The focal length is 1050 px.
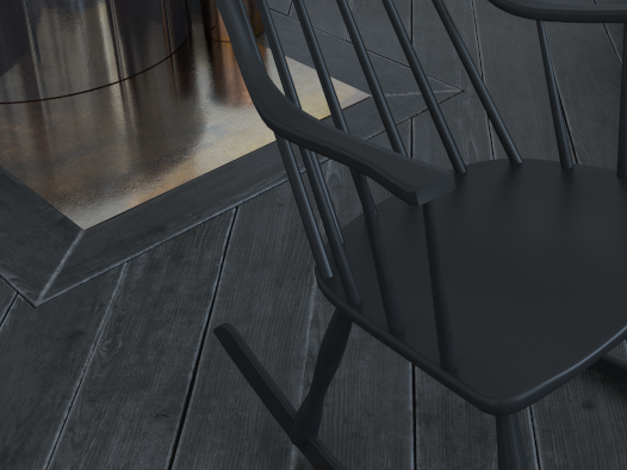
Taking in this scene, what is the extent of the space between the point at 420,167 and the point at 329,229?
275 mm

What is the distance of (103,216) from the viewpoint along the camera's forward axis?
211 centimetres

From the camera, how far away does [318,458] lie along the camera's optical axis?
5.01 ft

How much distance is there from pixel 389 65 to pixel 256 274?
0.87 metres

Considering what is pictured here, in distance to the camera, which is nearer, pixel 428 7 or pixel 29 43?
pixel 29 43

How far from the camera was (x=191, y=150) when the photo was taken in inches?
90.4

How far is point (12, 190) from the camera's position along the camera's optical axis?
222 centimetres

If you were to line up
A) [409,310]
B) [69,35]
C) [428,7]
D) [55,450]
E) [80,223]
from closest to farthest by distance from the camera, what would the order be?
[409,310], [55,450], [80,223], [69,35], [428,7]

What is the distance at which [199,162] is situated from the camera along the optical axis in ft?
7.39

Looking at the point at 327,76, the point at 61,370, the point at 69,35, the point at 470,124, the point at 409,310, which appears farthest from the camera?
the point at 69,35

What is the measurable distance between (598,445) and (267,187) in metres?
0.89

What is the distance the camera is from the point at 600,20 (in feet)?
4.44

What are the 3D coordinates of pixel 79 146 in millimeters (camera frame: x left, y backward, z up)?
(506, -2346, 196)

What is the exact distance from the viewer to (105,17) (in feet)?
8.17

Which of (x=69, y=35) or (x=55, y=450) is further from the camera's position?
(x=69, y=35)

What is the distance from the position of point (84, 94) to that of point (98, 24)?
17 centimetres

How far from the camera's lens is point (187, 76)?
2.59 meters

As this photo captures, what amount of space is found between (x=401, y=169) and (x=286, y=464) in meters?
0.70

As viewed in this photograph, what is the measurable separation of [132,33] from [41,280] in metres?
0.82

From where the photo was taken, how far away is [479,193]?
1.47 meters

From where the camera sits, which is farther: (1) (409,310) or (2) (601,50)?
(2) (601,50)

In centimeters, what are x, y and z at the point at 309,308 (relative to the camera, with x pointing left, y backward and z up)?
(0, -184, -12)

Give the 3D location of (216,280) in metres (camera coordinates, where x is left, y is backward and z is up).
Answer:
(0.17, -1.92, -0.08)
